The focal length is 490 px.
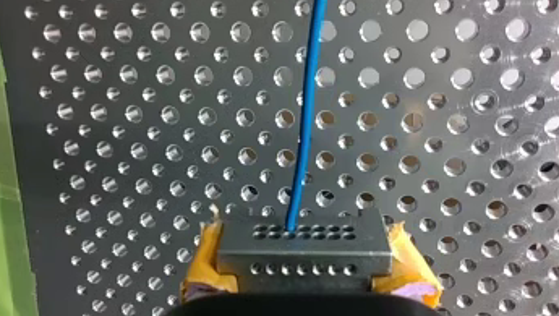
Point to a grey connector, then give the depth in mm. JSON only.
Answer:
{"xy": [305, 245], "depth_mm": 117}

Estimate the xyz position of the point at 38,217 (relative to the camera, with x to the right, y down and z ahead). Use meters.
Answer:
(-0.142, 0.035, 0.292)

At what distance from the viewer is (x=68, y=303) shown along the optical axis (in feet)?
1.008

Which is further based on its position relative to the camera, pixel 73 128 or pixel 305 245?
pixel 73 128

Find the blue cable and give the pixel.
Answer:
(308, 86)

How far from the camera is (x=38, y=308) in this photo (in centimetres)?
31.5

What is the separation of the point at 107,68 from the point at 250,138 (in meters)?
0.081

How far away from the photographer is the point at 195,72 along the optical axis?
0.792ft

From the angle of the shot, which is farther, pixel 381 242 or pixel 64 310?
pixel 64 310

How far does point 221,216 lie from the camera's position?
0.260 metres

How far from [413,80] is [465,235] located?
0.261 feet

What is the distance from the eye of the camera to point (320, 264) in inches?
4.53

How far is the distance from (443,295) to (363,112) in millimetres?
103

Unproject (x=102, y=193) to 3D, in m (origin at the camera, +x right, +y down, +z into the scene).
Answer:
(-0.098, 0.020, 0.276)

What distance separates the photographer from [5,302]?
0.320 m

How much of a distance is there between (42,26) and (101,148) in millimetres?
67

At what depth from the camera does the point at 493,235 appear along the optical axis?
0.749 ft

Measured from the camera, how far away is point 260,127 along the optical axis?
0.242 meters

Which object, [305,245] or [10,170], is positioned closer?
[305,245]
